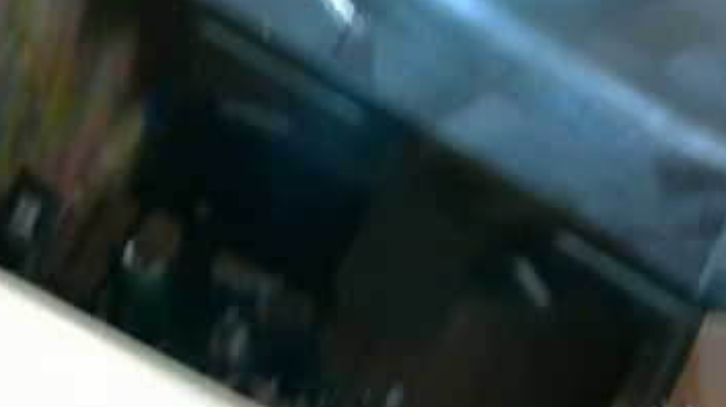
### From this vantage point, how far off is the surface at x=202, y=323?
I'd say 842 millimeters.

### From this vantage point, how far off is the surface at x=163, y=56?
I'd say 907 millimeters.

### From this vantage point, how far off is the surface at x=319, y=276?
I'd say 900 millimeters.

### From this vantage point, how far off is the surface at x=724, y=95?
I'd say 1107 millimeters.

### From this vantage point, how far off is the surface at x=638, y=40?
I'd say 1087 millimeters.

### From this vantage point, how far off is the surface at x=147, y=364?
I'd say 759 millimeters.

